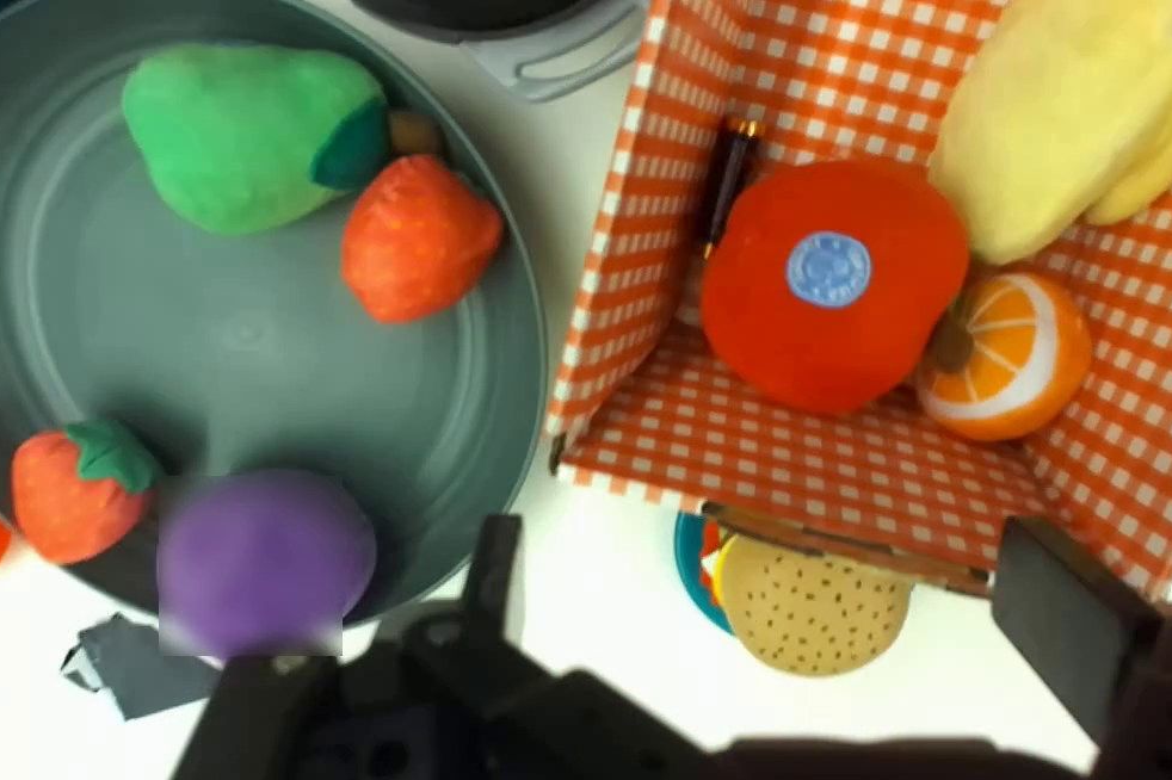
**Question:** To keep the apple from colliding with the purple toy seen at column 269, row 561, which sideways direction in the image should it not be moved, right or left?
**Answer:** Left.

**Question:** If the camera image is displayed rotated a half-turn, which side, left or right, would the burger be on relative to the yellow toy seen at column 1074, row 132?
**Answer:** Right.

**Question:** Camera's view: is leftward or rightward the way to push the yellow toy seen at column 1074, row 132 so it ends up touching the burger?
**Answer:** Leftward.

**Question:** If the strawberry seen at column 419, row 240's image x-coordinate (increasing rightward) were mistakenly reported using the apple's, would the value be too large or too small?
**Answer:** Too large.

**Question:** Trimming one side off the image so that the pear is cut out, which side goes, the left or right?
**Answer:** Left.

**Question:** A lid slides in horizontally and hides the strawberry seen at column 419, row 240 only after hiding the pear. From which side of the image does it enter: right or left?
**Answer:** Left.

